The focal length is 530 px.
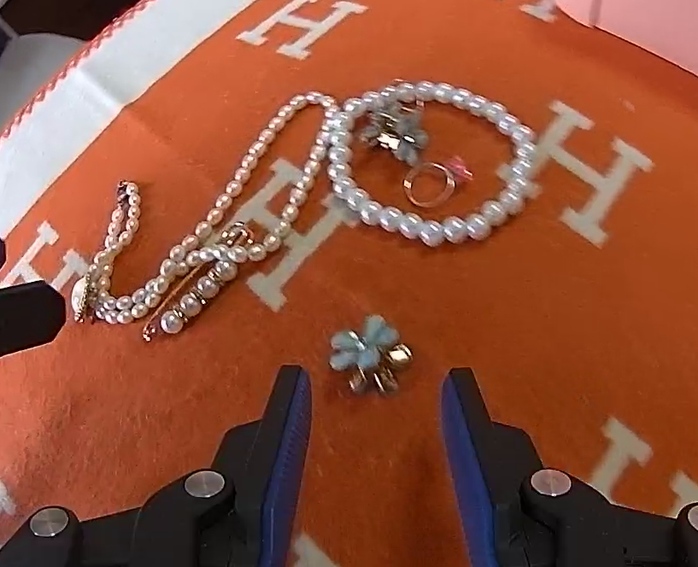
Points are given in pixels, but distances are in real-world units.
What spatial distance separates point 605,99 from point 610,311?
0.090 metres

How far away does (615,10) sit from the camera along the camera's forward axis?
182 mm

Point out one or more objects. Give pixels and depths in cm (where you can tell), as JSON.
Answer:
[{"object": "blue flower brooch", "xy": [371, 345], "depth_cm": 14.9}, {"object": "orange blanket", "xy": [651, 319], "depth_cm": 14.5}, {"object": "gold ring", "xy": [426, 185]}]

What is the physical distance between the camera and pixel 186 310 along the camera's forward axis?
0.572 ft

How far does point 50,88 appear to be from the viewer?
257mm

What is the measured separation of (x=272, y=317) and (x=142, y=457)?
0.066m

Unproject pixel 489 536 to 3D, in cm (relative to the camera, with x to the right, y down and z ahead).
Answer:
(2.1, 4.0, 7.3)

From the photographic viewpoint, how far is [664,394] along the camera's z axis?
13.5cm

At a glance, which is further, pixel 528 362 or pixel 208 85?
pixel 208 85

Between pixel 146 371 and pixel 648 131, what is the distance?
205 millimetres

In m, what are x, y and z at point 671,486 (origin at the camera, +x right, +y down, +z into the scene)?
(0.093, 0.061, 0.124)

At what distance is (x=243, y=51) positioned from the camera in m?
0.232

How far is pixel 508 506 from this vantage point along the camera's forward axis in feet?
0.251

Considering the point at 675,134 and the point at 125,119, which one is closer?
the point at 675,134

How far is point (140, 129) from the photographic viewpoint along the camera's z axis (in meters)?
0.223

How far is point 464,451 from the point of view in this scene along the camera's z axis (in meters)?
0.096

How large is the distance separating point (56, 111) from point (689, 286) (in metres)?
0.307

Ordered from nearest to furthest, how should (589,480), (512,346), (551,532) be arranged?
(551,532), (589,480), (512,346)
